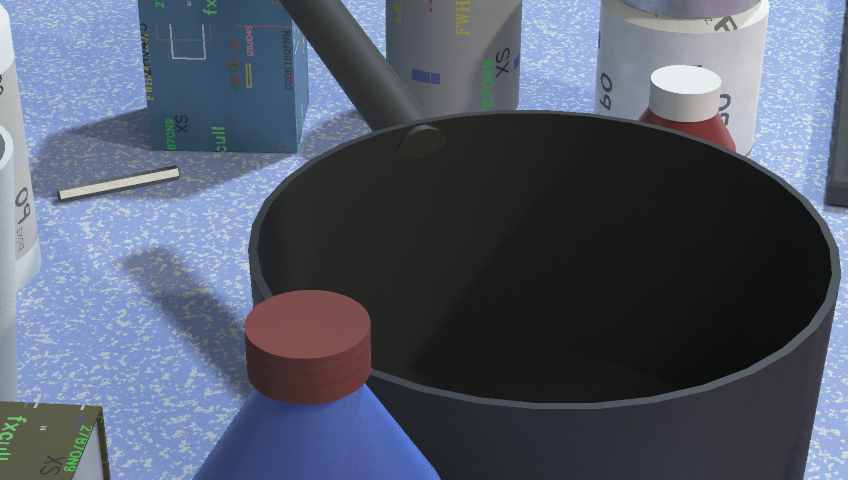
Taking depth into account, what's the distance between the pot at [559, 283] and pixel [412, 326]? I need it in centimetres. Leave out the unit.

6.4

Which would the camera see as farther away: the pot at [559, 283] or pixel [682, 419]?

pot at [559, 283]

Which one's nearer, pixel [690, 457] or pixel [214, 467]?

pixel [214, 467]

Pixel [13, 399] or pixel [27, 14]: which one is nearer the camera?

pixel [13, 399]

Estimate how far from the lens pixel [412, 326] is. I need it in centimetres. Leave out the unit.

67.4

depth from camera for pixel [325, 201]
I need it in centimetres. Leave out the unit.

61.5

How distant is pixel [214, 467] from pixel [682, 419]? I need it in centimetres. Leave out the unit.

15.0

